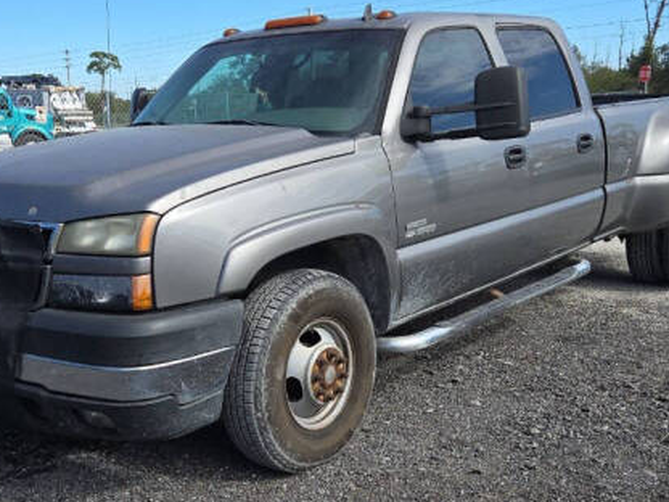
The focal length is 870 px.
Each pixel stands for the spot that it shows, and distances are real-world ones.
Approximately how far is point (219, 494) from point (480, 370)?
1953 mm

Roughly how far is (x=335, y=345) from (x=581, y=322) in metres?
2.70

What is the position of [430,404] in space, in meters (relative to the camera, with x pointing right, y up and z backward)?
(0.47, -0.76, -4.33)

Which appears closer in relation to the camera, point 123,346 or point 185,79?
point 123,346

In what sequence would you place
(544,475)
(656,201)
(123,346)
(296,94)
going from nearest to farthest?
(123,346)
(544,475)
(296,94)
(656,201)

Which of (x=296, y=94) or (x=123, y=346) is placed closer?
(x=123, y=346)

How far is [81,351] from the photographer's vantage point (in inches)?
114

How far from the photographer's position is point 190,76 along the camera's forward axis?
4.73 meters

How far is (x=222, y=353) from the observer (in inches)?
122

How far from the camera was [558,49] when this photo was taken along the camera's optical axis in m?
5.49

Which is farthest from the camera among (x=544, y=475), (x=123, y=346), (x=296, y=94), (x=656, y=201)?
(x=656, y=201)

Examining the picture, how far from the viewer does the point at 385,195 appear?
12.4 ft

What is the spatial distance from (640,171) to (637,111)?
40cm

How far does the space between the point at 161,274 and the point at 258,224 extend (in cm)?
45

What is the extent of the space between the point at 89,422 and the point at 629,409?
2568mm

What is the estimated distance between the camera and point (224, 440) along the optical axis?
12.7 ft

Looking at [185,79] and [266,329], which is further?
[185,79]

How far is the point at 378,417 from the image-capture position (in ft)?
13.7

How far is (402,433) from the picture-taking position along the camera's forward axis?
13.0ft

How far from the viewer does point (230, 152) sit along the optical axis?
345 cm

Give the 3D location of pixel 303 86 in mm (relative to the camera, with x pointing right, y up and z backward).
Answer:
(-152, 787, -4177)

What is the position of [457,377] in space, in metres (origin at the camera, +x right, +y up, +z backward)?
(0.66, -0.68, -4.73)

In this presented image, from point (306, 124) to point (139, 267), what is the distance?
135 centimetres
